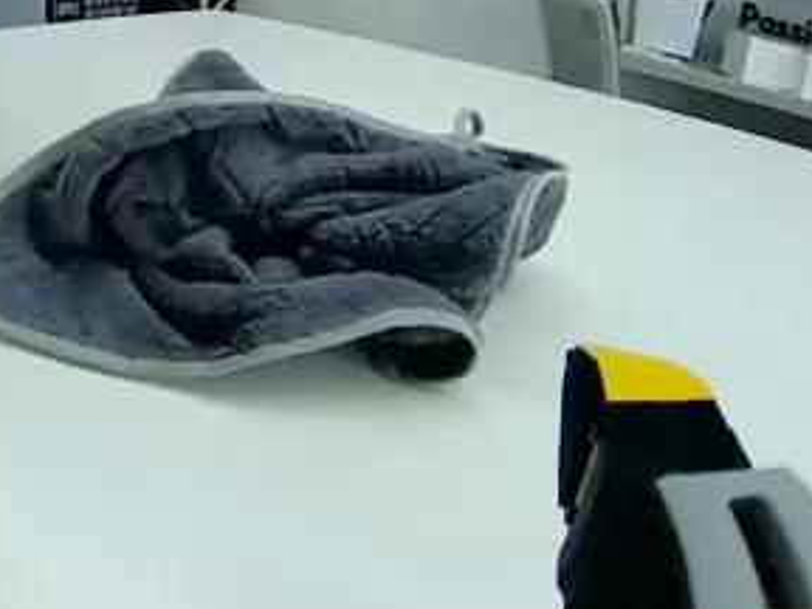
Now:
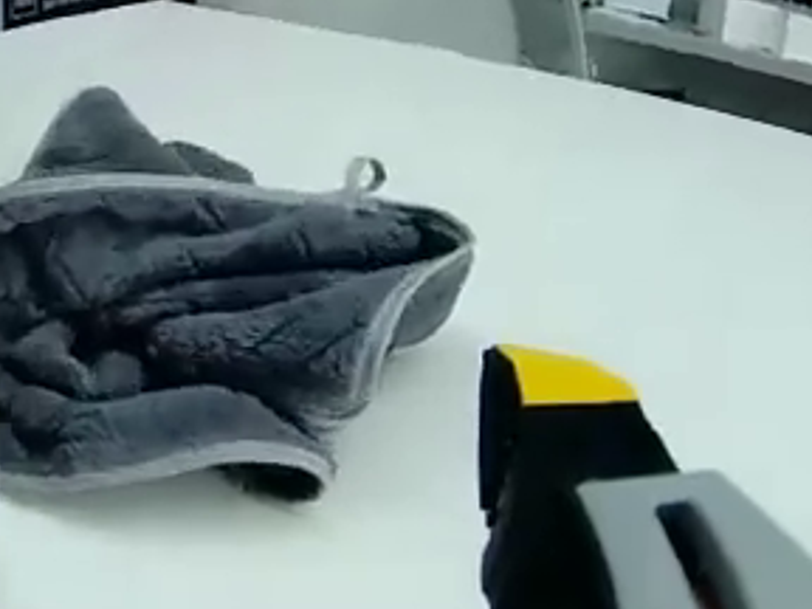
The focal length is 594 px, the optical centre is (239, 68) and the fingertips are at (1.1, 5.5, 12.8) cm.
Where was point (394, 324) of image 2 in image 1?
[530, 211]
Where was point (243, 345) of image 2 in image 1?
[406, 229]
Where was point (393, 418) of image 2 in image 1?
[514, 326]
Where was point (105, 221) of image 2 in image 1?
[267, 134]
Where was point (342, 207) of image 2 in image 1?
[454, 147]
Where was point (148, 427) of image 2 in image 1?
[328, 300]
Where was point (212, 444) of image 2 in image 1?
[386, 310]
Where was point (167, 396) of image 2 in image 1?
[336, 278]
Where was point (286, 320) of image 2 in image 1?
[443, 206]
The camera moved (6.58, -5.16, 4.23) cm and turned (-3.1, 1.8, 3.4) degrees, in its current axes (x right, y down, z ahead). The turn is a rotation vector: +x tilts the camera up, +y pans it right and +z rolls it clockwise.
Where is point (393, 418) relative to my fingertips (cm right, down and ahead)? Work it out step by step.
Same point in image 1: (514, 326)
Lens distortion: too large to triangulate
Estimated depth ≈ 23.6 cm
Right of the camera ≈ 7.2 cm
Down from the camera ≈ 16.3 cm
Offset = (right, down, depth) - fingertips = (7.2, 16.3, 23.6) - (1.1, 5.5, 12.8) = (6.1, 10.8, 10.8) cm
Between the fingers? no
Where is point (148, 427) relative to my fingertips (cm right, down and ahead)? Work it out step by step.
Same point in image 1: (328, 300)
Lens distortion: too large to triangulate
Estimated depth ≈ 18.4 cm
Right of the camera ≈ -3.3 cm
Down from the camera ≈ 12.9 cm
Offset = (right, down, depth) - fingertips = (-3.3, 12.9, 18.4) - (1.1, 5.5, 12.8) = (-4.4, 7.4, 5.6) cm
Between the fingers? no
